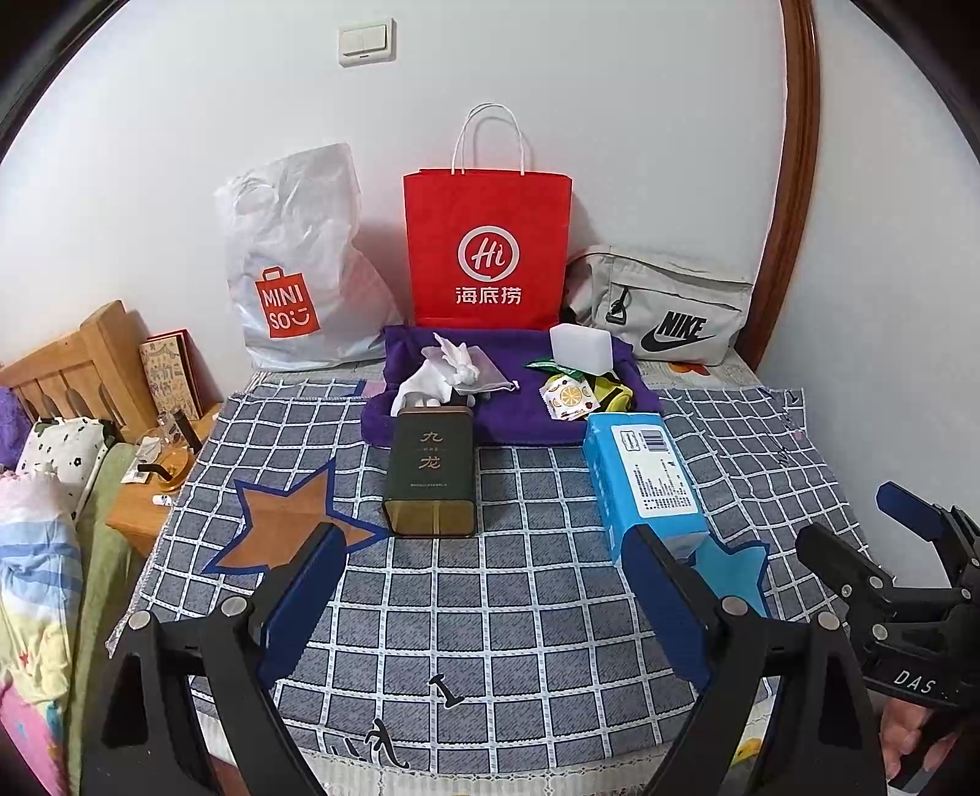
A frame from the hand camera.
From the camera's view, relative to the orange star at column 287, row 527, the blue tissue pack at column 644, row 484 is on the right.
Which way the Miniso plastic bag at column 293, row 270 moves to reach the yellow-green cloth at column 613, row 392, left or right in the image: right.
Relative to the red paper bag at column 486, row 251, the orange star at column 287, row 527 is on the left in the image.
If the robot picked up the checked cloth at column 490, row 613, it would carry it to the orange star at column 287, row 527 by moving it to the left in the frame.
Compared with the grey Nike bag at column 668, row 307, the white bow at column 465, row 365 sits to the left in the photo.
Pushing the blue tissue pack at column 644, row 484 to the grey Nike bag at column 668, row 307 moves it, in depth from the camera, farther
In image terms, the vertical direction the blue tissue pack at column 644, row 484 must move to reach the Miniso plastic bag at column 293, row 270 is up.
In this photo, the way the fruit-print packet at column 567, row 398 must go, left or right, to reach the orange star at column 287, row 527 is left.
